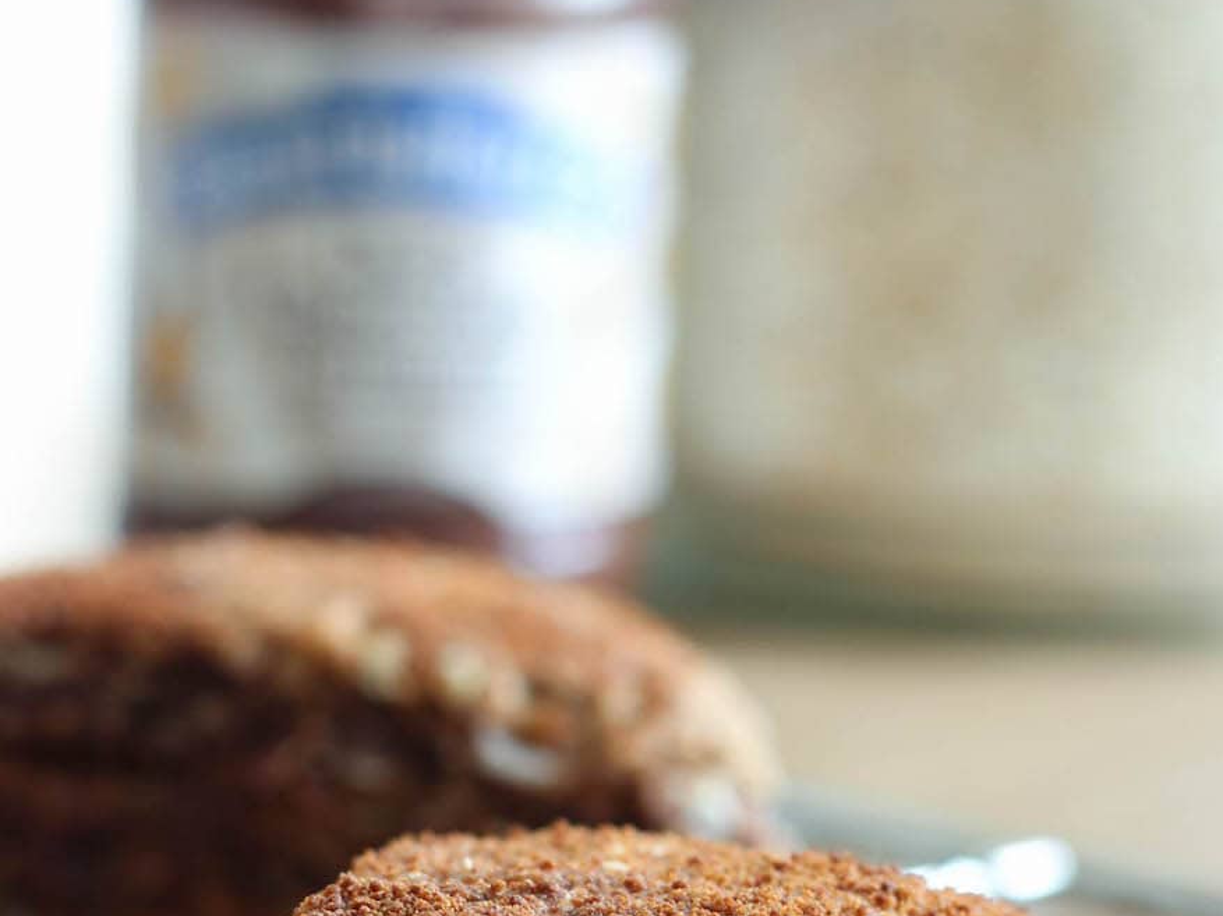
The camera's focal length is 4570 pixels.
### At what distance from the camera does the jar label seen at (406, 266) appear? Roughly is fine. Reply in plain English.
I'd say 0.62 m.

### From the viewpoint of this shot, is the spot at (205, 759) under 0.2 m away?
no

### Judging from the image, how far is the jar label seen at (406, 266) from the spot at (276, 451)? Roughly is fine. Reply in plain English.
roughly 0.03 m

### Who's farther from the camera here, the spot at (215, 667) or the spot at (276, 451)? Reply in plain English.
The spot at (276, 451) sits farther back.

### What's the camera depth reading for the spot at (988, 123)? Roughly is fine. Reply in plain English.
The camera is 0.66 m from the spot at (988, 123).

